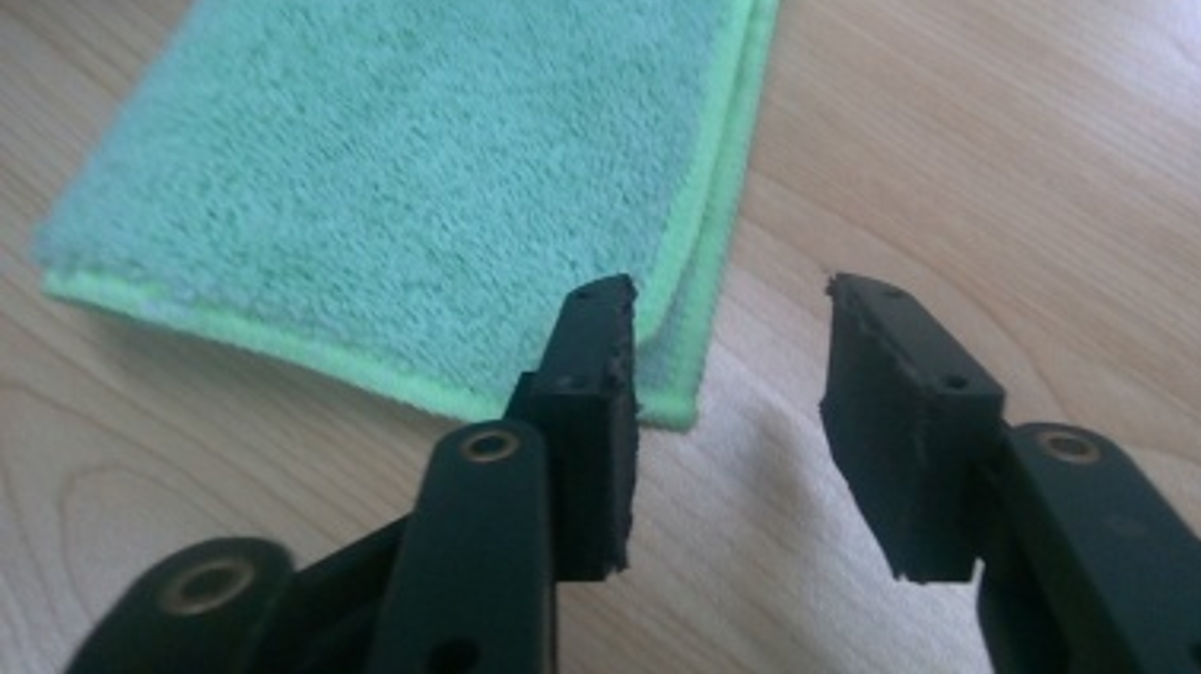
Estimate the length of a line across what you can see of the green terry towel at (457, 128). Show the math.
Real size ~ 13.2 cm
Edge pixels: (154, 64), (739, 188)
Size in the image = sqrt((739 - 154)**2 + (188 - 64)**2) = 598 px
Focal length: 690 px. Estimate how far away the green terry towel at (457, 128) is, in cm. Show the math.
Distance from the camera = focal length * real size / size in the image = 690 * 13.2 / 598 = 15.2 cm
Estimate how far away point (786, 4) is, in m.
0.18
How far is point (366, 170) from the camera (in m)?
0.15
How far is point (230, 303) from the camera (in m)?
0.13
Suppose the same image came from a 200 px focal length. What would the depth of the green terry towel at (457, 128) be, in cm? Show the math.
Distance from the camera = focal length * real size / size in the image = 200 * 13.2 / 598 = 4.4 cm
